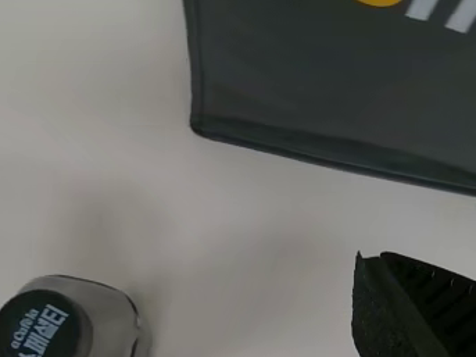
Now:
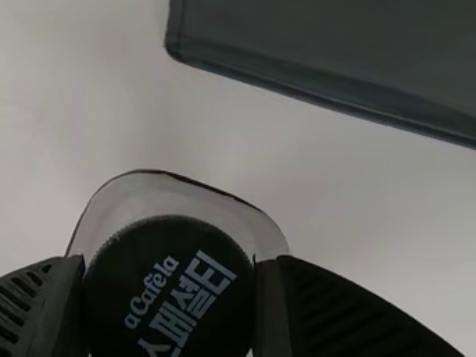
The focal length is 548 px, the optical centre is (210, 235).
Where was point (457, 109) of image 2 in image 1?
[429, 157]
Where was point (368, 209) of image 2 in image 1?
[366, 247]
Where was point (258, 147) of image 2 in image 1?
[269, 201]
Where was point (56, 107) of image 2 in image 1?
[104, 177]
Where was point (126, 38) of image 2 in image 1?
[159, 121]
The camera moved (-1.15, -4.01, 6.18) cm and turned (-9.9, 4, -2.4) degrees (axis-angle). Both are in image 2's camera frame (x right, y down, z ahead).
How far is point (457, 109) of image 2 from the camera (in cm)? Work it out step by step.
In image 1: (429, 157)
Lens distortion: small
Corrected for the turn = (429, 157) rotated by (9.9, -4, 2.4) degrees = (398, 69)
Shift in x = 398 - 457 = -59 px
Pixels from centre = 398 - 210 = 188 px
Depth = (focal length * move right - pixels from centre * move ahead) / shift = (548 * (-1.15) - 188 * 6.18) / (-59) = (-630.2 - 1161.84) / (-59) = -1792.04 / (-59) = 30.4 cm
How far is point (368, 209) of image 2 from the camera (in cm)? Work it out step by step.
In image 1: (366, 247)
Lens distortion: small
Corrected for the turn = (366, 247) rotated by (9.9, -4, 2.4) degrees = (328, 158)
Shift in y = 158 - 209 = -51 px
Pixels from centre = 158 - 235 = -77 px
Depth = (focal length * move down - pixels from centre * move ahead) / shift = (548 * (-4.01) - (-77) * 6.18) / (-51) = (-2197.48 - (-475.86)) / (-51) = -1721.62 / (-51) = 33.8 cm
